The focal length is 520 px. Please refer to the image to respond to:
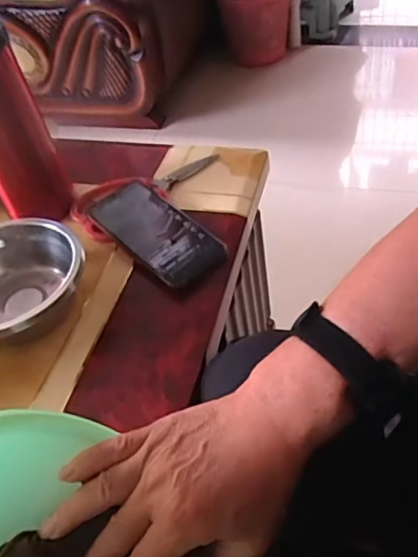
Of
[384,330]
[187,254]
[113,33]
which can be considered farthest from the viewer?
[113,33]

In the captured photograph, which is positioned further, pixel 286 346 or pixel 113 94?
pixel 113 94

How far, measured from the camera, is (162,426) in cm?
34.8

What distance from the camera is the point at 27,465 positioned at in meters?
0.334

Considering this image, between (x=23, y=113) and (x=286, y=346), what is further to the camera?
(x=23, y=113)

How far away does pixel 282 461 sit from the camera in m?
0.307

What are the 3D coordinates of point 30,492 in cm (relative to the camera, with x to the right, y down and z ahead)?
(-10.6, 12.9, 34.1)

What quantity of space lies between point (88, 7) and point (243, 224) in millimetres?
1150

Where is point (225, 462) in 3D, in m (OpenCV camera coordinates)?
(0.011, 0.105, 0.306)

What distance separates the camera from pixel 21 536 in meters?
0.347

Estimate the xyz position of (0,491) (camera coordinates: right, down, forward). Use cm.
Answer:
(-11.8, 12.2, 32.7)

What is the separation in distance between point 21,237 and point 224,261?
0.650ft

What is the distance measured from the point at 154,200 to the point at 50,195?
0.120 m

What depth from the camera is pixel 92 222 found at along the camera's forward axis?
1.957ft

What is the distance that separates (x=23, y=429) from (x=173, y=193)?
0.364m

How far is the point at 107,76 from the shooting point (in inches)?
62.41

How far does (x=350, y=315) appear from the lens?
0.313m

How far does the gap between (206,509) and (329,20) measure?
233.4 cm

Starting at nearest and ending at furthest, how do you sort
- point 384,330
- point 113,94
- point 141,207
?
point 384,330 → point 141,207 → point 113,94

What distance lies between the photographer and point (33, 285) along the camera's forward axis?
1.809 feet

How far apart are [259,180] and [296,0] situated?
1.567 metres

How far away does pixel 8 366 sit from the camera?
19.51 inches

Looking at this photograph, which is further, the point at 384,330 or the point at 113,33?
the point at 113,33
